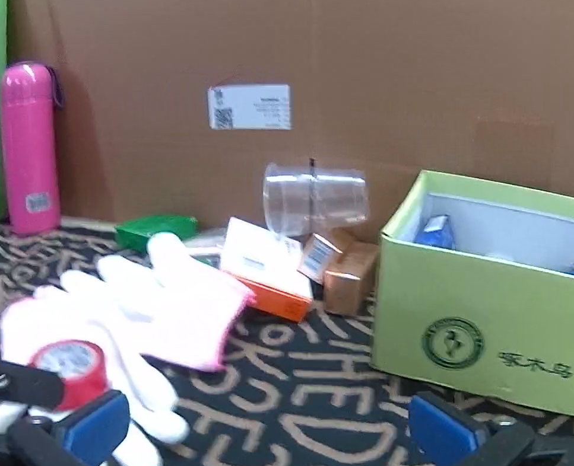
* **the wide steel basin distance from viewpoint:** Not in frame
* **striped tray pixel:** No striped tray in this image
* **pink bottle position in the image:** x=31, y=149
